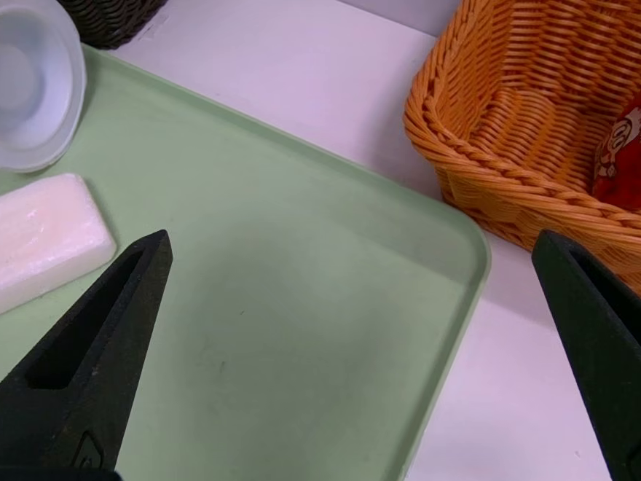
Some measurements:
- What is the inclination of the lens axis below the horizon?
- around 60 degrees
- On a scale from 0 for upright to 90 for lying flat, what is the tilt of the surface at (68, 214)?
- around 89 degrees
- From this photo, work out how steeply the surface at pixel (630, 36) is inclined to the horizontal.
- around 74 degrees
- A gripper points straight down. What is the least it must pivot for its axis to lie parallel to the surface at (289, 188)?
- around 89 degrees
